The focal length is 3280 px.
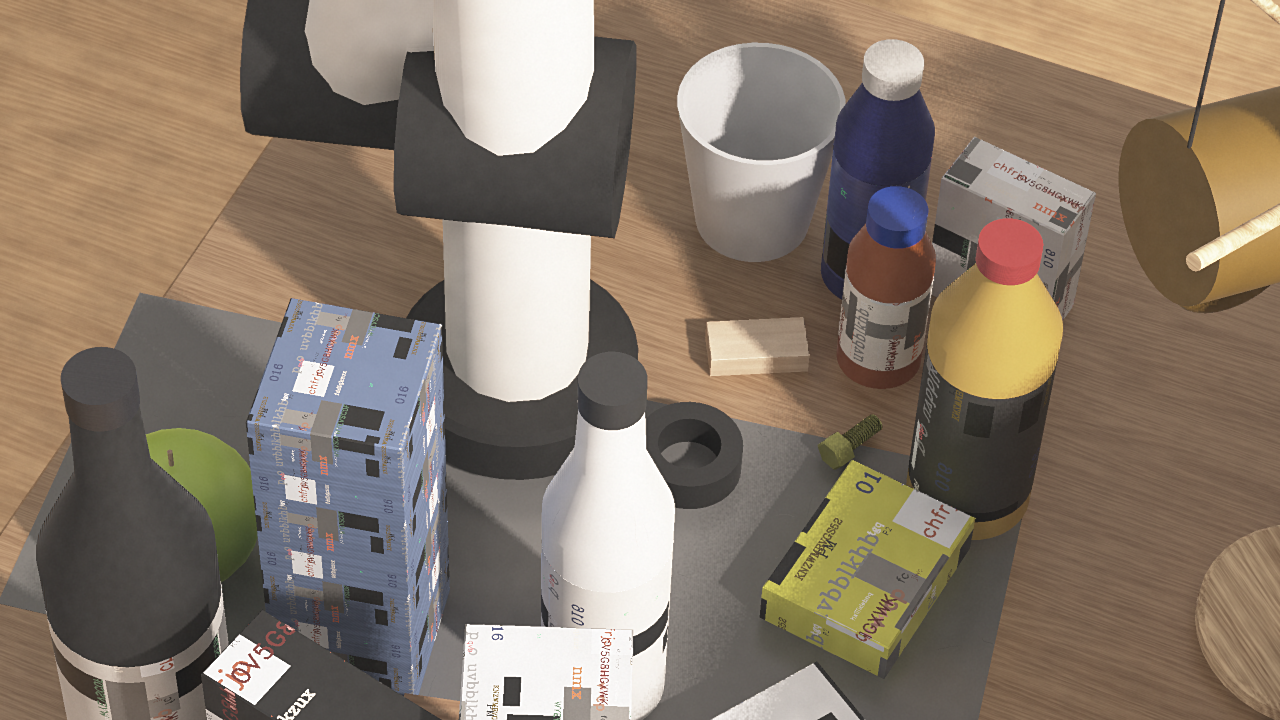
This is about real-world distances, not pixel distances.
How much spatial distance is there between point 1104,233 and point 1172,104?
0.108 metres

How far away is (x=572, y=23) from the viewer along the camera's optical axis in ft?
4.706

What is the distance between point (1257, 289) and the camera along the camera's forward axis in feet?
5.001

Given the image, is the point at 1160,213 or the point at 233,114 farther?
the point at 233,114

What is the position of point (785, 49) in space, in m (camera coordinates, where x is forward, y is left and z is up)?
(1.728, -0.077, 0.164)

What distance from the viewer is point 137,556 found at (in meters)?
1.360

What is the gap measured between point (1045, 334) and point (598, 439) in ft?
0.814

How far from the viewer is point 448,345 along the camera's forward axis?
1.653m

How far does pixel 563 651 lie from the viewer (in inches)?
52.93

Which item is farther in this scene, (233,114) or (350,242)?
(233,114)

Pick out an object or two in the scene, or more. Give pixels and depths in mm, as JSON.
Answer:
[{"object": "bottle", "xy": [126, 562], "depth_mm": 1360}]

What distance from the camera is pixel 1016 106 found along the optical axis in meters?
1.833

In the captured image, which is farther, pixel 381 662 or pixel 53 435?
pixel 53 435

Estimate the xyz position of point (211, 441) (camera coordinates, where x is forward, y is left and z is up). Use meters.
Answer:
(1.582, 0.207, -0.039)

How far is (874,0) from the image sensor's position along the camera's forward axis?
3172mm

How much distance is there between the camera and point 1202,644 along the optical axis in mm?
1596

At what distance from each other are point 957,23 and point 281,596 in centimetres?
176.2

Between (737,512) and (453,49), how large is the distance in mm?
321
